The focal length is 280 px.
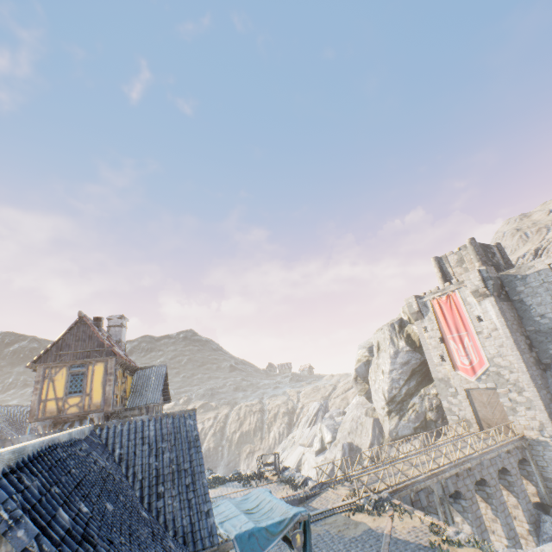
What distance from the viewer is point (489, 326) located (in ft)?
86.5

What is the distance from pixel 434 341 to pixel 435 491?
54.7ft

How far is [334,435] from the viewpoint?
43.7 m

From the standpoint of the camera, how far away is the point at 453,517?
63.9 feet

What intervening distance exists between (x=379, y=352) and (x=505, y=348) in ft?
56.3

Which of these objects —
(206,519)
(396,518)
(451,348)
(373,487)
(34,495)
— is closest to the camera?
(34,495)

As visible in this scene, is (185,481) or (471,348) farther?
(471,348)

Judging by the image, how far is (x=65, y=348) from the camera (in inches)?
675

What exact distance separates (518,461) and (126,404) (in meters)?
32.3

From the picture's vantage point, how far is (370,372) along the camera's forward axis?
1693 inches

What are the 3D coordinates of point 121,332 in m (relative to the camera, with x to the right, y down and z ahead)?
(-13.66, 4.99, 24.36)

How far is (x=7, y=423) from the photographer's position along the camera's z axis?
23.0m

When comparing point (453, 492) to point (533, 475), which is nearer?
point (453, 492)

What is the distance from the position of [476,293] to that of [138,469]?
3081 centimetres

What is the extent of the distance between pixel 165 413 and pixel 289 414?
214 feet

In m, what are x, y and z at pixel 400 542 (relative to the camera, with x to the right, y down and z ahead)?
(5.31, 11.34, 11.76)

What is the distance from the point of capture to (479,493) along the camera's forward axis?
20.7 meters

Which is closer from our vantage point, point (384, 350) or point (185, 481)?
point (185, 481)

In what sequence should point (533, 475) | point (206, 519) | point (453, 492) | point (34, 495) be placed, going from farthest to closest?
point (533, 475)
point (453, 492)
point (206, 519)
point (34, 495)

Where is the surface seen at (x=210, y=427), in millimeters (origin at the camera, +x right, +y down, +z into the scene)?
(-15823, 36780, 67062)

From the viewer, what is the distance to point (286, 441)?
5703cm

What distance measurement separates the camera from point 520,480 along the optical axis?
2161 centimetres

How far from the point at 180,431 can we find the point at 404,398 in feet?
110
